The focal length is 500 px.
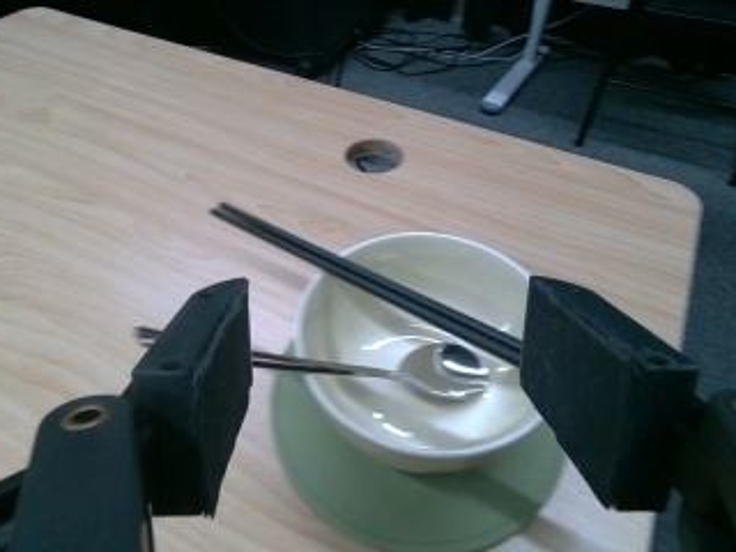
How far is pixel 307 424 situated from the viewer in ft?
0.87

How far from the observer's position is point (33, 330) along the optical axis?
0.992 ft

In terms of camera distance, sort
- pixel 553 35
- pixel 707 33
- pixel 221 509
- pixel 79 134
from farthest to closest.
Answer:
pixel 553 35
pixel 707 33
pixel 79 134
pixel 221 509

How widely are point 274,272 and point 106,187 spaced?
0.565ft

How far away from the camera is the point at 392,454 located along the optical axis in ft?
0.66

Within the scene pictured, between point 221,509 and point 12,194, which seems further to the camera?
point 12,194

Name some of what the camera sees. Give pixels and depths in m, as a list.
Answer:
- round green saucer [318, 458]: 0.254 m
- cream ceramic bowl [380, 311]: 0.273 m
- silver metal spoon [399, 369]: 0.258 m

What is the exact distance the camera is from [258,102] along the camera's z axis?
0.48 metres

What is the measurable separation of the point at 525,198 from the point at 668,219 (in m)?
0.10

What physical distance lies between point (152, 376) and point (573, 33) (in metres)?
2.20

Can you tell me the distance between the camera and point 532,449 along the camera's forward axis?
0.26 meters

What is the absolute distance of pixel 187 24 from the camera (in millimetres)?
1522

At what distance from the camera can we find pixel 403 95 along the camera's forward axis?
5.635 ft

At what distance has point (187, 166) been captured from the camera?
1.357 feet

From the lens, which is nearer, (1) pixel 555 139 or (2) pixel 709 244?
(2) pixel 709 244

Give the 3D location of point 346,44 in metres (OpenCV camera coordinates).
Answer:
(-0.082, -0.850, 1.831)

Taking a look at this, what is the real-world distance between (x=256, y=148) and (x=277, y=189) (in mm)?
61

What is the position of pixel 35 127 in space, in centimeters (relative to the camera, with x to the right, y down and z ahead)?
(-31.0, -13.8, 44.8)
